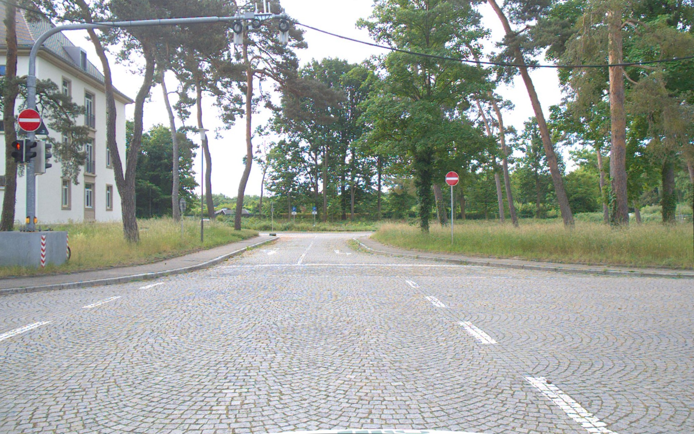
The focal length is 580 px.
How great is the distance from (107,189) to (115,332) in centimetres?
4744

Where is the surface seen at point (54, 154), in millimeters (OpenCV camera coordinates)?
(-9687, -1821, 18952)

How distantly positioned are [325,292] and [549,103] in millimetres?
24074

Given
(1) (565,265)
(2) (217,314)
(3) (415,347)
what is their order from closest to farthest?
(3) (415,347) < (2) (217,314) < (1) (565,265)

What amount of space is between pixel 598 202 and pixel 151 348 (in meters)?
29.3

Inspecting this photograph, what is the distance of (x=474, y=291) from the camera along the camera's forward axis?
12.1m

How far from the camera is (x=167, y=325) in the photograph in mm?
8173

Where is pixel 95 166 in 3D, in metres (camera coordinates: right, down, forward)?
(-21.06, -3.67, 47.72)

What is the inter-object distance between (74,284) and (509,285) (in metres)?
10.2

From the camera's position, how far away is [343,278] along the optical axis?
14.5 metres

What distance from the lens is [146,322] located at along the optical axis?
846cm

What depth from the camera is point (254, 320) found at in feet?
27.8

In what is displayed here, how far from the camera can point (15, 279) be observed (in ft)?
46.9

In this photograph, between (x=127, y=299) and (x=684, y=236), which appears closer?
(x=127, y=299)

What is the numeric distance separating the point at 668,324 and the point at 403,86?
71.2 feet

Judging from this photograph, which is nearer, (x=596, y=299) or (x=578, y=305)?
(x=578, y=305)

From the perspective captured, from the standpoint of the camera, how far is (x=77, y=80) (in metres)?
44.4

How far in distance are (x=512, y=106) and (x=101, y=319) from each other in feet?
184

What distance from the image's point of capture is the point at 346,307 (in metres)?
9.94

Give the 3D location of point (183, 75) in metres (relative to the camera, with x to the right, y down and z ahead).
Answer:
(-5.65, -4.39, 19.49)

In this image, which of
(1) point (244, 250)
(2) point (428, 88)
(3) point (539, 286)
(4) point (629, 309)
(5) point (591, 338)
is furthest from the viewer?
(2) point (428, 88)

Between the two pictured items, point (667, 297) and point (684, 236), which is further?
point (684, 236)

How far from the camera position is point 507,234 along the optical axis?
23.0 metres
